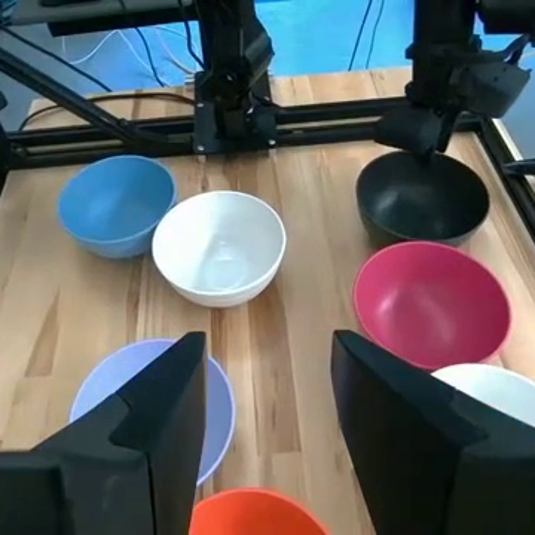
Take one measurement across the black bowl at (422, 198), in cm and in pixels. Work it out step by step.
True size ≈ 14.9 cm
Opposite edges: (357, 200), (488, 197)
Size in the image = √((488 − 357)² + (200 − 197)²) = 131 px
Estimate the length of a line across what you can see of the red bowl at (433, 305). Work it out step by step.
True size ≈ 15.1 cm
Opposite edges: (364, 265), (499, 346)
Size in the image = √((499 − 364)² + (346 − 265)²) = 157 px
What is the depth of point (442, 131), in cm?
52.5
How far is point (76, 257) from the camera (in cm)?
64.3
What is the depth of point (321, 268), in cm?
60.2
